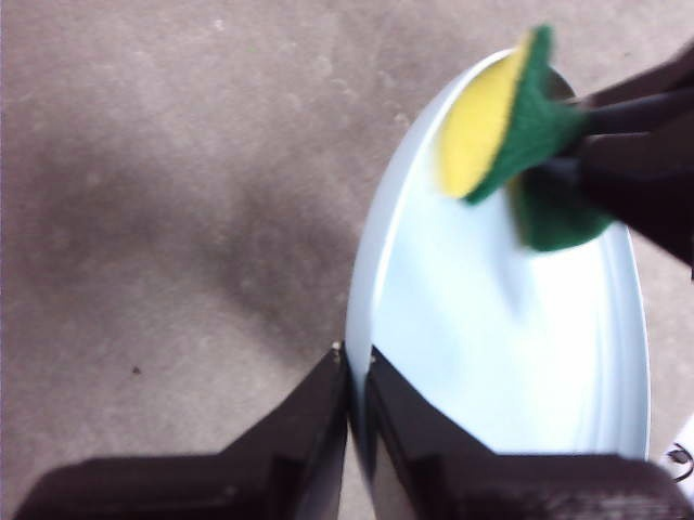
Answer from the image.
depth of point [299, 223]
(Unit: millimetres) Number only.

302

How much distance lies between point [441, 37] and point [299, 223], point to point? (Unit: millimetres) Number only.

204

What margin of depth does point [459, 104] have over point [383, 220]? (Unit: millimetres) Number only.

32

